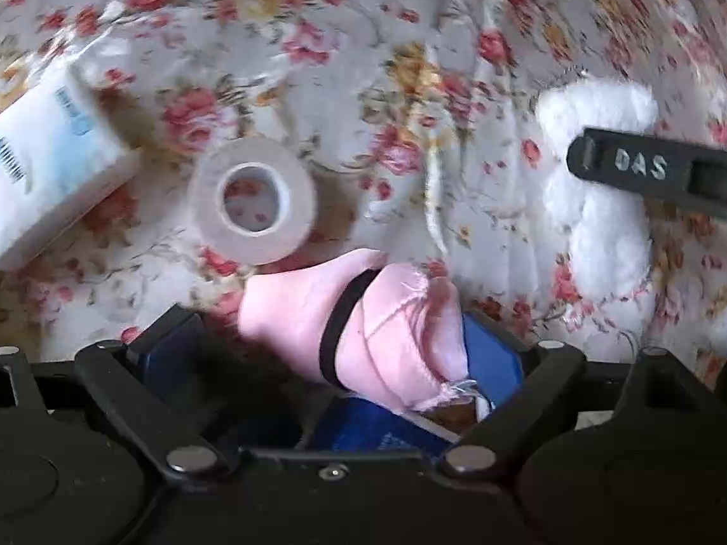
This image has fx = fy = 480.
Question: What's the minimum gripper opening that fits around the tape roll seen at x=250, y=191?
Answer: ~4.6cm

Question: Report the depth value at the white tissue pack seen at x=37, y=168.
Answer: ~15.1cm

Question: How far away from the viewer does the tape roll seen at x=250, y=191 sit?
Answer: ~18.6cm

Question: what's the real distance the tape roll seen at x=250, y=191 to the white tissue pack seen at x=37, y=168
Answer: ~8.5cm

